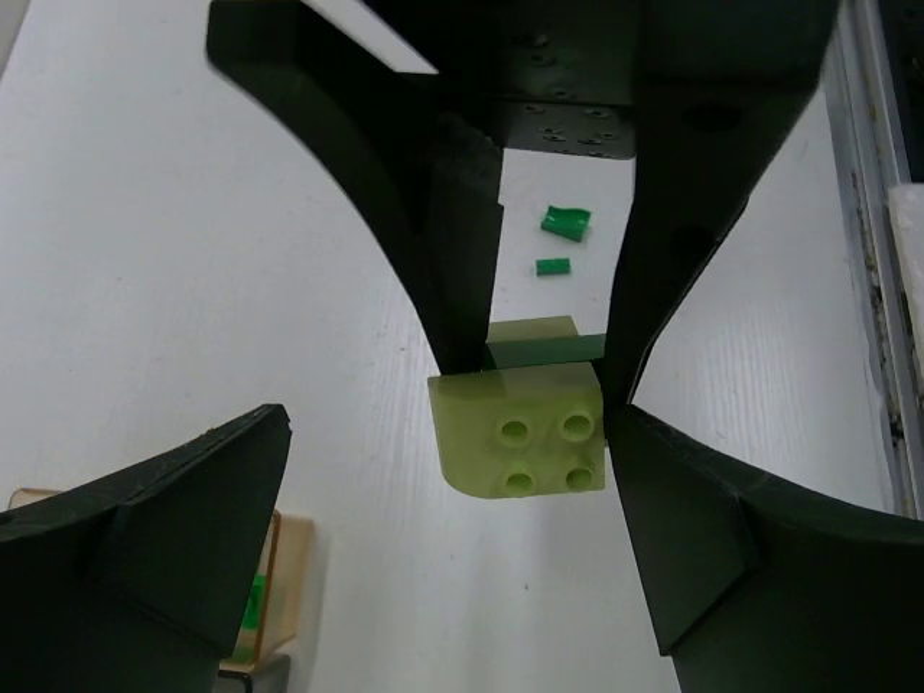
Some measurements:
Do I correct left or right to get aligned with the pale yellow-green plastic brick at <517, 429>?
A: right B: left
A

